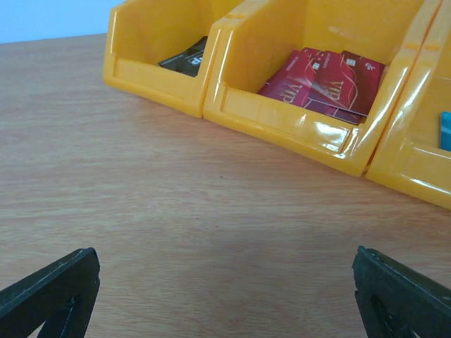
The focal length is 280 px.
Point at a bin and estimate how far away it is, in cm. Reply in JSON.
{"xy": [384, 31], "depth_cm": 24.8}
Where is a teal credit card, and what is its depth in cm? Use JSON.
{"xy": [445, 126], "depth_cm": 20.6}
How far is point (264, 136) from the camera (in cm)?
19.6
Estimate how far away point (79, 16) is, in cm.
39.4
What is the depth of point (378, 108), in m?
0.156
